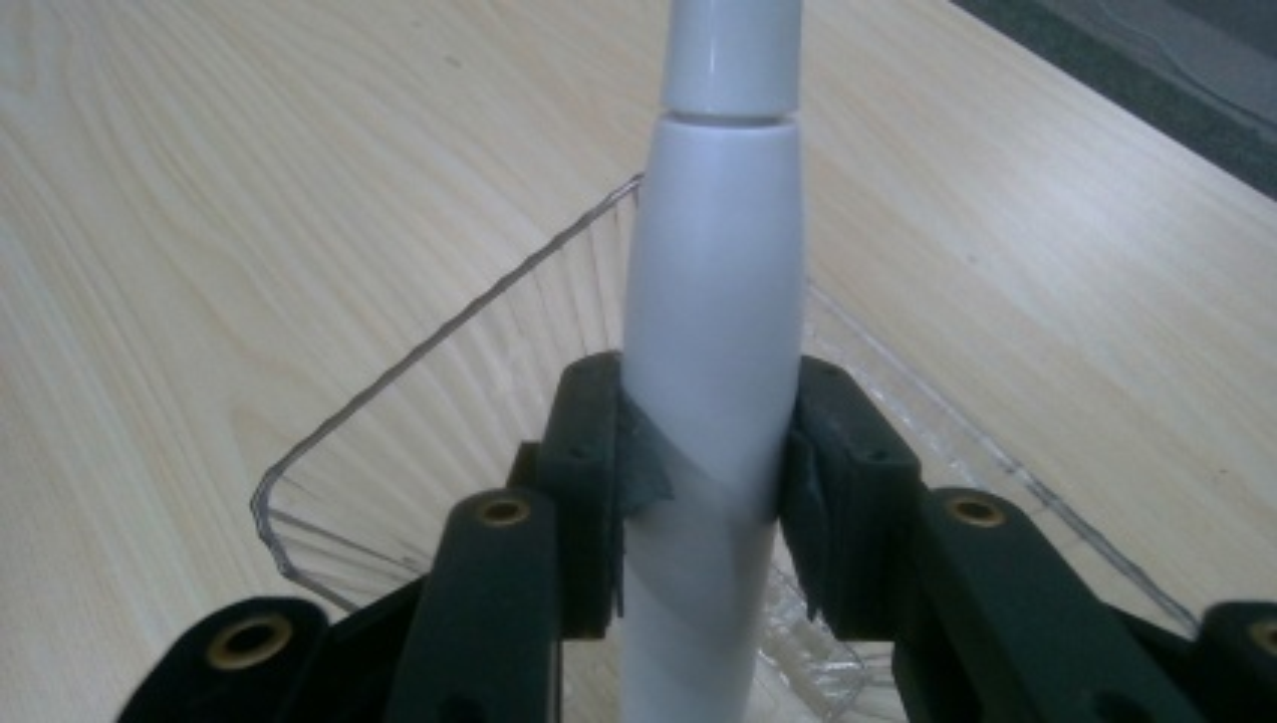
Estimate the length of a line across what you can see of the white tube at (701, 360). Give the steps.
Real span: about 2.3 cm
Endpoints: (623, 356), (795, 366)
Apparent span = sqrt((795 - 623)^2 + (366 - 356)^2) = 172 px
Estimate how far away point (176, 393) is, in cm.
21.7
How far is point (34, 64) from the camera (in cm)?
28.2
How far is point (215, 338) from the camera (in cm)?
22.6
